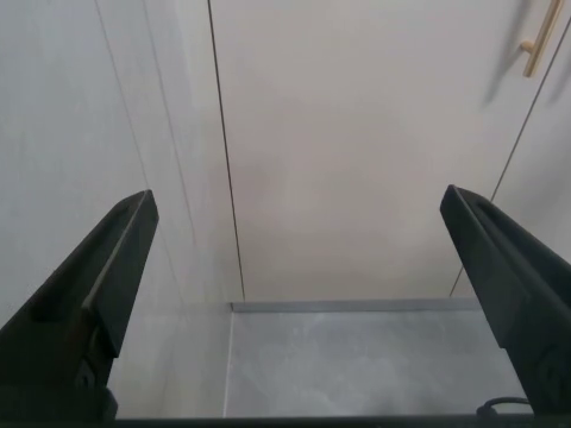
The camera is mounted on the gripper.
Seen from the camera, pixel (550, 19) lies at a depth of 41 cm.
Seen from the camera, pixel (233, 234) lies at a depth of 63 cm.
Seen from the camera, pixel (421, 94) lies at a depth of 48 cm.
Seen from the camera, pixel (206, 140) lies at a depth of 52 cm.
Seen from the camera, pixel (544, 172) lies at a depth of 58 cm.
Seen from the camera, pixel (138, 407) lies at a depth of 28 cm.
